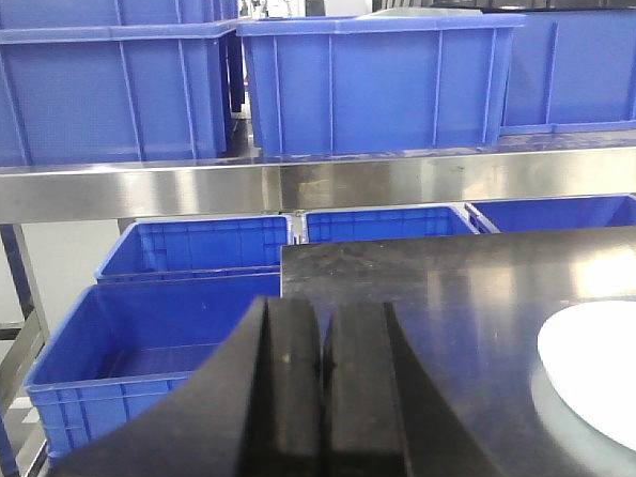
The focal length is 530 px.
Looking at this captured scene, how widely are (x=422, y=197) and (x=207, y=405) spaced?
587mm

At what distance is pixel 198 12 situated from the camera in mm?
596

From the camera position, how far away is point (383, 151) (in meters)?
0.681

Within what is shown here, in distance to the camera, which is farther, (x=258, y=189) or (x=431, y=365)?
(x=258, y=189)

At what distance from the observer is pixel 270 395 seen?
88 millimetres

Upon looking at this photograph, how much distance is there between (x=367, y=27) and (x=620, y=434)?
47.6 centimetres

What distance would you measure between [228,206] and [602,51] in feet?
1.898

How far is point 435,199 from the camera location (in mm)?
643

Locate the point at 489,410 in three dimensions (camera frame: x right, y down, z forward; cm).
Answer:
(12.1, 12.1, 38.4)

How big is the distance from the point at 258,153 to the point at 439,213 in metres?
0.817

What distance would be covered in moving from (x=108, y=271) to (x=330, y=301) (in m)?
0.803

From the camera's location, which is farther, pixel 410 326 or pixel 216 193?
pixel 216 193

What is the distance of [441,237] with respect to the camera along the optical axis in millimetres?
659

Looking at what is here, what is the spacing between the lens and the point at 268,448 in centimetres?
7.9

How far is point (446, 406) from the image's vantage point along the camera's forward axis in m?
0.083

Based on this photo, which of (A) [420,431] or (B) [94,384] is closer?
(A) [420,431]

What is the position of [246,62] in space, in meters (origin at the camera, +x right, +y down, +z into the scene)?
(-0.088, -0.215, 0.639)

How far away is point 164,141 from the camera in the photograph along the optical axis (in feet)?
2.123

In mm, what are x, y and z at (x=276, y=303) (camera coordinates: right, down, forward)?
(-9, 14, 114)

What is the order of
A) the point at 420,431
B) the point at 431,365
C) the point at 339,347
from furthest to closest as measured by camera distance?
the point at 431,365, the point at 339,347, the point at 420,431

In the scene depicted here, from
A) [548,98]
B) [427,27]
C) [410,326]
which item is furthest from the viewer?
[548,98]

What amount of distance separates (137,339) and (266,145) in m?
0.680

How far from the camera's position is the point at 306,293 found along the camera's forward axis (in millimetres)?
537
